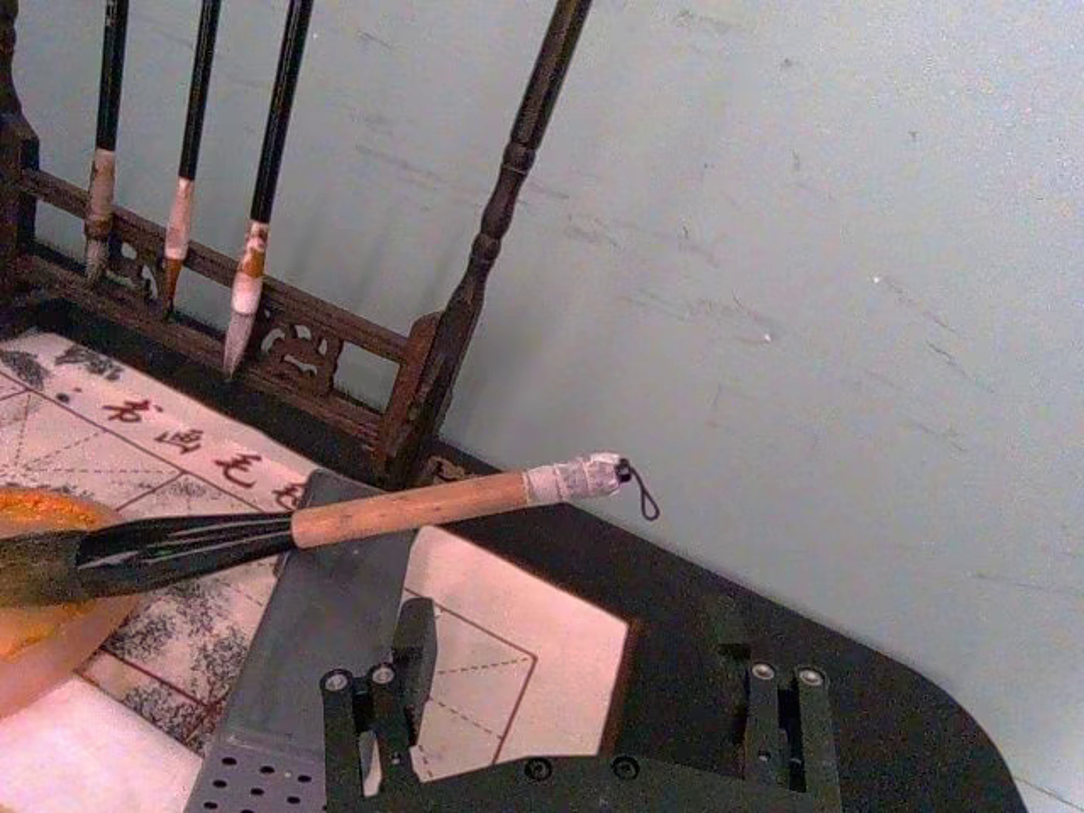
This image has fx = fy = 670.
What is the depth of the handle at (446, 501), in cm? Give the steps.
Real size ~ 11.2 cm
Opposite edges: (292, 528), (618, 471)
Size in the image = sqrt((618 - 292)**2 + (528 - 471)**2) = 331 px
Distance from the camera = focal length * real size / size in the image = 670 * 11.2 / 331 = 22.7 cm
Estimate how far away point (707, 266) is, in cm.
38.0
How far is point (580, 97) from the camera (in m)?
0.367
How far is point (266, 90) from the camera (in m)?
0.417
